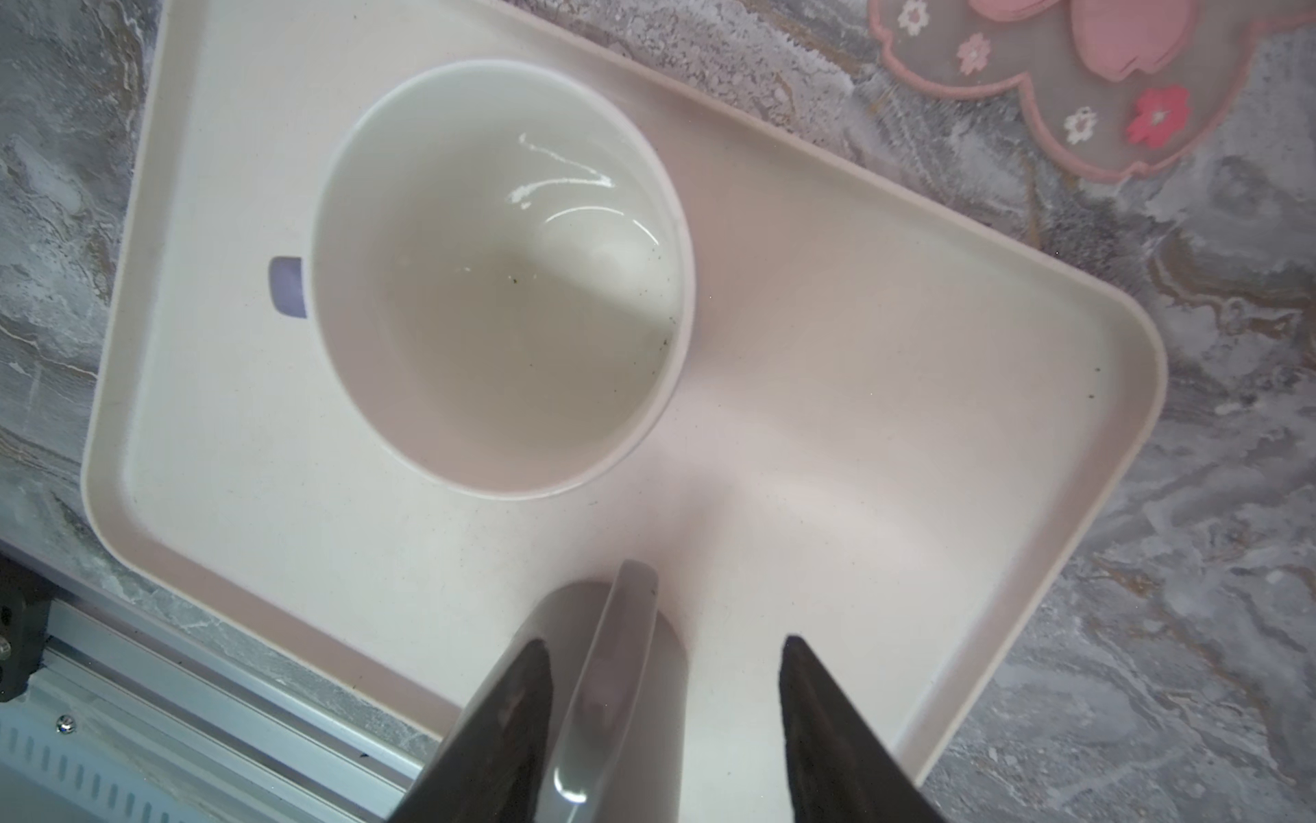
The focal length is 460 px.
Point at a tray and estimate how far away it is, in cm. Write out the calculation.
Pixel: (861, 490)
Edge pixels: (130, 208), (1021, 625)
Size in pixels = √((1021 - 130)² + (625 - 208)²) = 984 px
True size ≈ 38.4 cm
Depth = focal length × true size / size in pixels = 460 × 38.4 / 984 = 18.0 cm
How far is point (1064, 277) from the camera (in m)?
0.15
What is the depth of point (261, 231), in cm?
19.5
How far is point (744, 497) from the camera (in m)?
0.19
